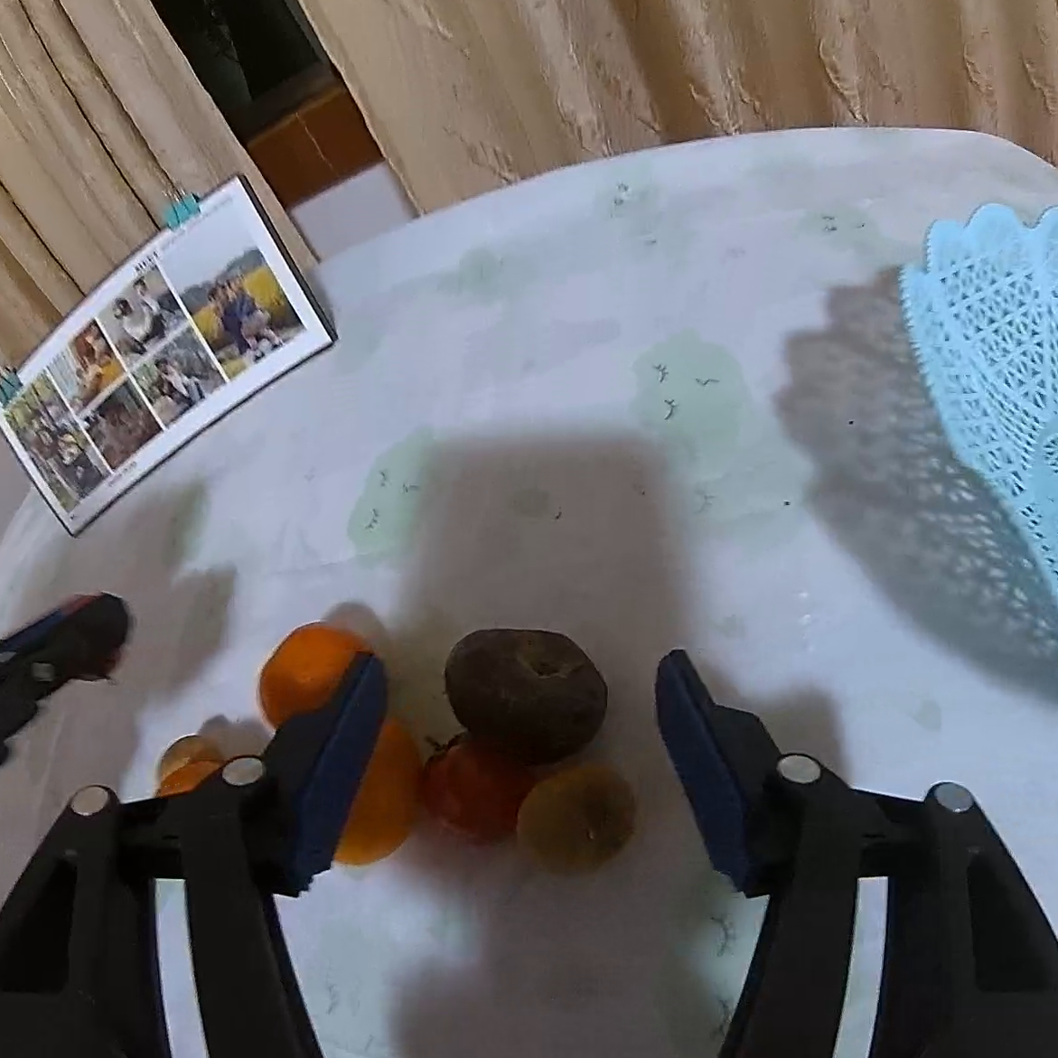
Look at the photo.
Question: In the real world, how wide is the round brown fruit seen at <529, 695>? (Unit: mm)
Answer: 38 mm

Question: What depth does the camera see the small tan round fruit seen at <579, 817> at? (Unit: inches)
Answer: 4.1 in

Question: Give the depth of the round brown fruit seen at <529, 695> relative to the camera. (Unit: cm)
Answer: 12.1 cm

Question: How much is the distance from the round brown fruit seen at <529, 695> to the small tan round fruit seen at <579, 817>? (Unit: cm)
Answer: 3.0 cm

